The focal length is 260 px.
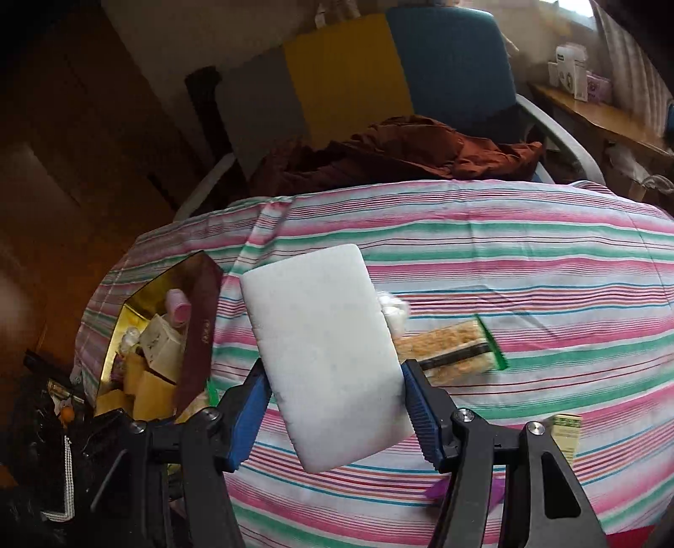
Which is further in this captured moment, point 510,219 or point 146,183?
point 146,183

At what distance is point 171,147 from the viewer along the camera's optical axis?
3.613ft

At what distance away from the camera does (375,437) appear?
0.11 metres

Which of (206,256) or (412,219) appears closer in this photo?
(412,219)

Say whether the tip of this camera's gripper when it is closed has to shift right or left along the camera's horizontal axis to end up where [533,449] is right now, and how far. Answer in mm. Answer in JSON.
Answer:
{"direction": "right", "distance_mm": 60}

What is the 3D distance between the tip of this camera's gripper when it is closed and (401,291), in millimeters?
175

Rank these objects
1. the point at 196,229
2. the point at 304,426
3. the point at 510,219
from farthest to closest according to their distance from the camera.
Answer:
1. the point at 196,229
2. the point at 510,219
3. the point at 304,426

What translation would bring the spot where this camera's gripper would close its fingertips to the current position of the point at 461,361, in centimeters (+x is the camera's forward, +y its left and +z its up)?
(7.0, -10.8, -2.1)

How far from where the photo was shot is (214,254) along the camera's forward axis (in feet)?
1.50

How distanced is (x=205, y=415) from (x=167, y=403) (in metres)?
0.25

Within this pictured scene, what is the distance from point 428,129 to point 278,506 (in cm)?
62.7

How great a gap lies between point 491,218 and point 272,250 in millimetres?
324

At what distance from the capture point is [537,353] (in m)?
0.19

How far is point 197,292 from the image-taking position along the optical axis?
0.33 metres

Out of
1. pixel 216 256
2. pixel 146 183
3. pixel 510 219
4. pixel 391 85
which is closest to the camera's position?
pixel 510 219

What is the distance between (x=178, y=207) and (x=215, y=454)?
151.6cm

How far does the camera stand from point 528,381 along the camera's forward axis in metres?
0.18

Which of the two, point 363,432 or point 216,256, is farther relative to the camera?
point 216,256

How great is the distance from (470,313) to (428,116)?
76.6 centimetres

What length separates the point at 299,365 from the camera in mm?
115

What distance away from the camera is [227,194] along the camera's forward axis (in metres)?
1.02

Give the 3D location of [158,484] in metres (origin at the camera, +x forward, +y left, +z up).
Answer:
(0.049, 0.054, -0.058)

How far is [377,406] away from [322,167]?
0.54 meters

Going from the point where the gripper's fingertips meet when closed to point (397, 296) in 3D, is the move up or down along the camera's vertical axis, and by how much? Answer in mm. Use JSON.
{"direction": "up", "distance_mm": 35}

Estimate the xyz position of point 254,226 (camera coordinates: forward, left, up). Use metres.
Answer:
(0.449, 0.149, 0.126)

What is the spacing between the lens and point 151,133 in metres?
0.96

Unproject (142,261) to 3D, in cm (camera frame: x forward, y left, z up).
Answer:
(64.3, 60.4, 10.5)
